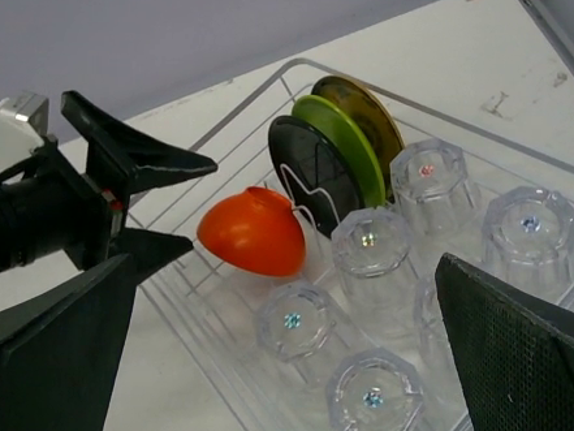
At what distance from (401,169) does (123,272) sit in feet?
1.128

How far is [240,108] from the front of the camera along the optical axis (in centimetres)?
69.1

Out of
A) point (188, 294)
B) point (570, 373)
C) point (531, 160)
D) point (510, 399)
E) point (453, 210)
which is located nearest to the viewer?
point (570, 373)

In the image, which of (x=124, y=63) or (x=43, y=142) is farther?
(x=124, y=63)

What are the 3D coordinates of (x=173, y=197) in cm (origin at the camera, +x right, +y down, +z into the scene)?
(-15.9, -2.6, 71.7)

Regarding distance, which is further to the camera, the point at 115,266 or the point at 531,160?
the point at 531,160

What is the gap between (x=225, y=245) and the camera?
1.535 ft

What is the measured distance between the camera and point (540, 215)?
0.373m

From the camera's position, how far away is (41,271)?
0.733 m

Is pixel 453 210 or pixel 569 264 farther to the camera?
pixel 453 210

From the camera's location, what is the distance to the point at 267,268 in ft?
1.548

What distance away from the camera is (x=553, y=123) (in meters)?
0.545

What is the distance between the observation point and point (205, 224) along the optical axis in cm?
49.0

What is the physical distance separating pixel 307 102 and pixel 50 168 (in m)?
0.252

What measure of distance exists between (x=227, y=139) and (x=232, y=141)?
12 mm

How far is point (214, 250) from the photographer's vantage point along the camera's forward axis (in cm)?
47.2

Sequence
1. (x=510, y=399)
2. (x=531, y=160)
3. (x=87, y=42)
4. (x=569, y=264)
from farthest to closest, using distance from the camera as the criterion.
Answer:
(x=87, y=42)
(x=531, y=160)
(x=569, y=264)
(x=510, y=399)

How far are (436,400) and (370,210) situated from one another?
16.4 cm

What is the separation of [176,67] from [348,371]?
0.657 meters

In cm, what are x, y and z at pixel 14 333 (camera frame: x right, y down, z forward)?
(-4.6, 2.0, 8.7)

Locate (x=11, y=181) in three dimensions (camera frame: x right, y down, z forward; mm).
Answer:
(-198, -24, 364)

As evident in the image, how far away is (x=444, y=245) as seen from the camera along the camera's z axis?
493 millimetres
